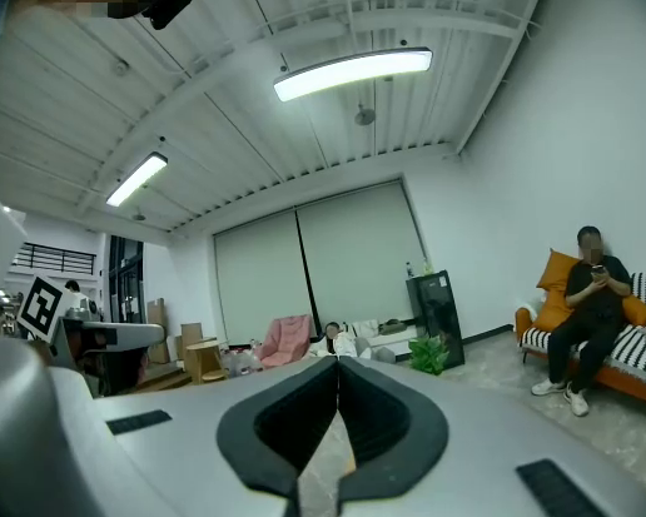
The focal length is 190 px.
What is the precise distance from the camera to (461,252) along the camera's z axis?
7.052ft

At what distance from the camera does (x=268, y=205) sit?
2.928 metres

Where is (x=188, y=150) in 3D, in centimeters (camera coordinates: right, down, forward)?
(-156.3, -123.8, 179.2)

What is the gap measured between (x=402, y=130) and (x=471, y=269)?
207.5cm

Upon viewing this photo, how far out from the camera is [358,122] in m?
1.519

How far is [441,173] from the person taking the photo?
237.9cm

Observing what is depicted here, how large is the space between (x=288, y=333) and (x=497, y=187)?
3.434 m

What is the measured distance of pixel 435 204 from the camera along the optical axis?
7.682ft

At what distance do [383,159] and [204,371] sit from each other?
399.7 cm

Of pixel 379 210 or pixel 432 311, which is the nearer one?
pixel 432 311

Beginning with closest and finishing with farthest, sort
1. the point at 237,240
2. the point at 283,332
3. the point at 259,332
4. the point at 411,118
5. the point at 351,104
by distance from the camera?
1. the point at 351,104
2. the point at 411,118
3. the point at 283,332
4. the point at 259,332
5. the point at 237,240

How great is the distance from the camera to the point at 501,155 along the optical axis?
153.8 cm

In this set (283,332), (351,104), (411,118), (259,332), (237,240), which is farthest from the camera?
(237,240)

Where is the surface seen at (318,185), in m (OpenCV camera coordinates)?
(-0.074, -1.093, 2.758)

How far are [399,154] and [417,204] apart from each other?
845 mm

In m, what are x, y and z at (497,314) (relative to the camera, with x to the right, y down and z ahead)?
(2.332, 0.752, 1.894)

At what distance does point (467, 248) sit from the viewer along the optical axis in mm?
2130

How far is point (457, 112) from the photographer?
174.9 centimetres

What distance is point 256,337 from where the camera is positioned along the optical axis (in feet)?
9.532

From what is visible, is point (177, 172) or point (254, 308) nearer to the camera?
point (177, 172)

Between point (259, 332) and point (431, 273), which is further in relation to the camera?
point (259, 332)

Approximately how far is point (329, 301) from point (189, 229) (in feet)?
9.860

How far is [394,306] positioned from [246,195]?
2932 mm
